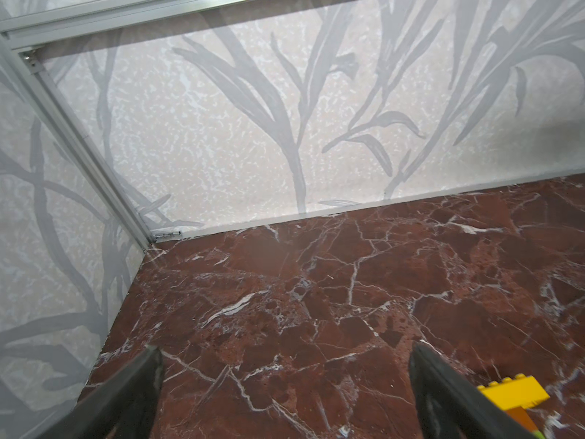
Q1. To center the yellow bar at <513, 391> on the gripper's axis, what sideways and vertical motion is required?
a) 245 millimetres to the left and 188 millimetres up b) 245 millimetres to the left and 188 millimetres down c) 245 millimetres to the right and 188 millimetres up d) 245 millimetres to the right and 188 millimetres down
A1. d

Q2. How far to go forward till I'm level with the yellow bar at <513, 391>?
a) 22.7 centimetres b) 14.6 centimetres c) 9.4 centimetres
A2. c

